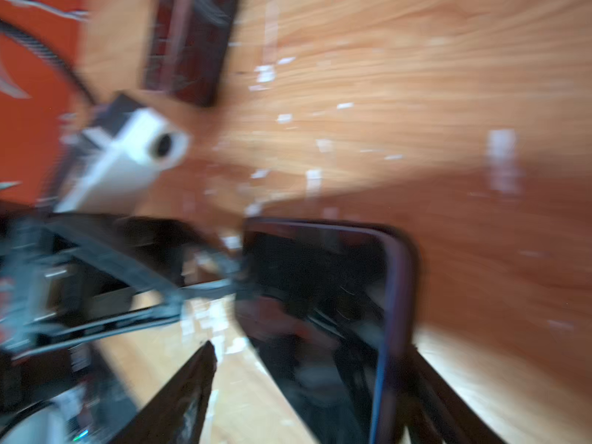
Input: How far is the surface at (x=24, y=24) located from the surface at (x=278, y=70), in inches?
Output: Approx. 25.2 in.
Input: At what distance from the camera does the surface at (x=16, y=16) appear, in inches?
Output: Approx. 18.9 in.
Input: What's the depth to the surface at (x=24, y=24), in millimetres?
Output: Approx. 490 mm.
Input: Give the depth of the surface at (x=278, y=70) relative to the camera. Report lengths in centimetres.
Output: Approx. 19.5 cm.
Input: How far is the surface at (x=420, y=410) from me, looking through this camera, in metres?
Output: Approx. 0.079 m.
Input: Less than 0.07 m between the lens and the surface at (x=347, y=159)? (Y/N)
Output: N.
